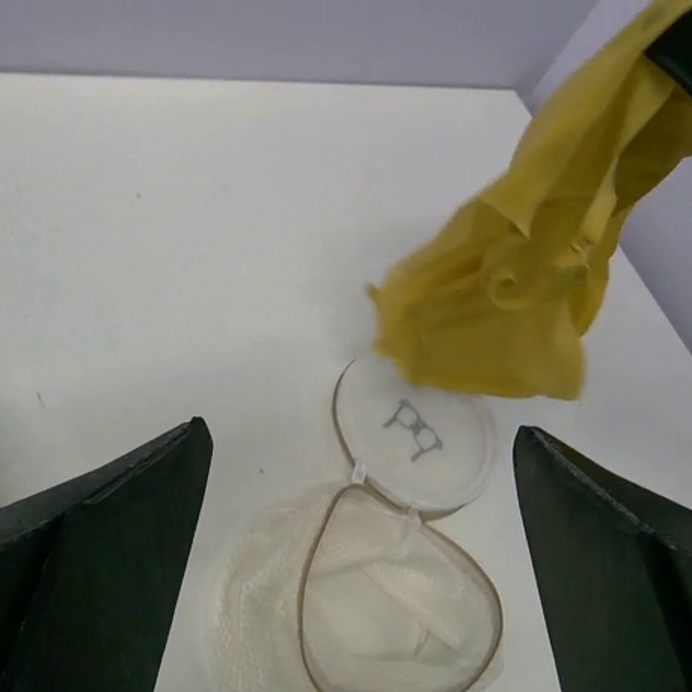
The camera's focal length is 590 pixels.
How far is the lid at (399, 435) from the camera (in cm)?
54.8
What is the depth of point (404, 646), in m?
0.440
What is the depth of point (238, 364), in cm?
48.8
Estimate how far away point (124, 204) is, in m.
0.510
